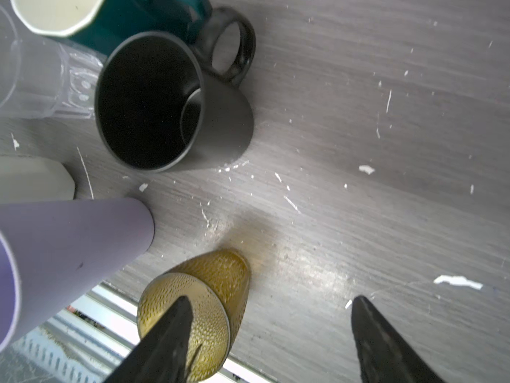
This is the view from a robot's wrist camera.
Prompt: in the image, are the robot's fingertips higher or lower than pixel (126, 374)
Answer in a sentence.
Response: In the image, the robot's fingertips appear higher than pixel (126, 374).

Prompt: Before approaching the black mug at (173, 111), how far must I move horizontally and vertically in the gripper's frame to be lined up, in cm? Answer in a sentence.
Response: The in-plane displacement from the gripper axis to the black mug at (173, 111) amounts to 9.5 centimetres to the left and 3.1 centimetres up.

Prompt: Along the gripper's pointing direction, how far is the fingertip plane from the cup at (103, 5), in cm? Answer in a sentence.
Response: The forward offset of the cup at (103, 5) from the gripper's fingertips along the gripper's axis is 10.0 centimetres.

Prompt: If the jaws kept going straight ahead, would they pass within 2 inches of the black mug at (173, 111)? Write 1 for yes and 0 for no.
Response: 0

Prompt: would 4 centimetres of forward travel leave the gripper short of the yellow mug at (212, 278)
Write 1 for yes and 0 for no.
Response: 1

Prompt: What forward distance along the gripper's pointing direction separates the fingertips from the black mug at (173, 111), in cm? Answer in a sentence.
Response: The remaining forward travel before the fingers are even with the black mug at (173, 111) is 15.6 centimetres.

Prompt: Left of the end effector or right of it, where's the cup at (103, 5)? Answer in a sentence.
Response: Compared with the jaws, the cup at (103, 5) is off to the left.

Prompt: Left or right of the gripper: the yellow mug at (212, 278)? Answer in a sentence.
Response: Relative to the end effector, the yellow mug at (212, 278) falls on the left.

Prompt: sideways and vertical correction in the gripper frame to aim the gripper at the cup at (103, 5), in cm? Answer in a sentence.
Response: To center the cup at (103, 5) on the tool axis, the gripper moves 10.0 centimetres to the left and 10.3 centimetres up.

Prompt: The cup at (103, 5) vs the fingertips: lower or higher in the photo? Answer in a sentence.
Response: The cup at (103, 5) is higher in the photo.

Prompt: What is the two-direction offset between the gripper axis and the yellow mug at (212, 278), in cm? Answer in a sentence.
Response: To center the yellow mug at (212, 278) on the tool axis, the gripper moves 4.7 centimetres to the left and 5.7 centimetres down.

